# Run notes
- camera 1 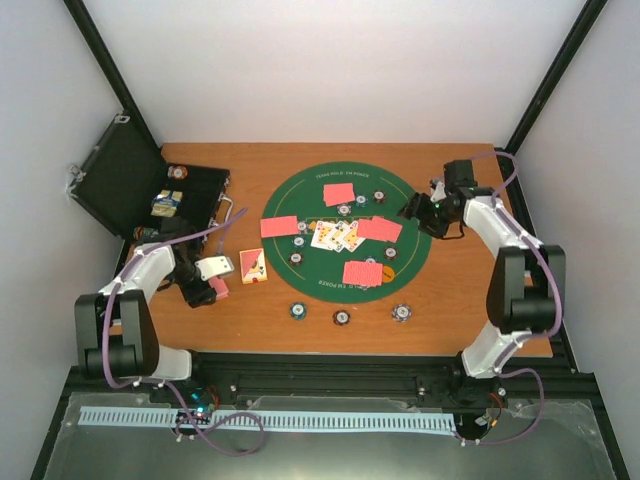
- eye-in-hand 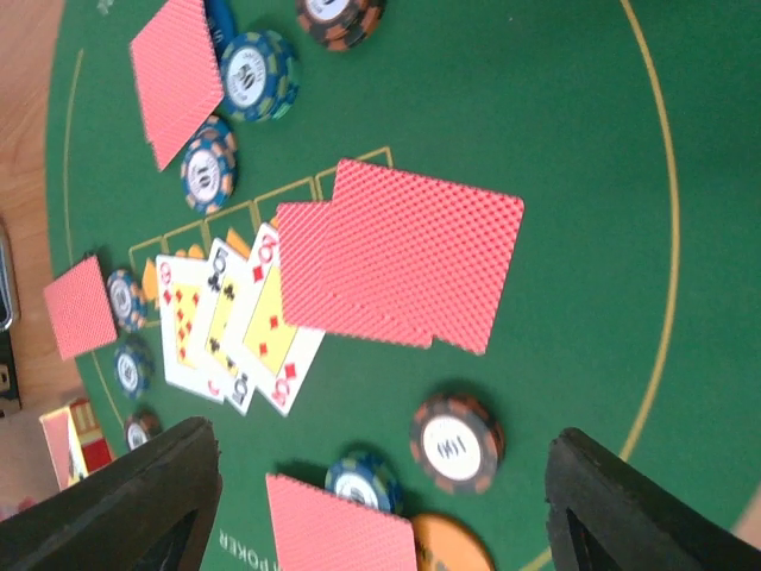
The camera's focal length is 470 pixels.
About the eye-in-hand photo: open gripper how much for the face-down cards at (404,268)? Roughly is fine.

approximately 3 in

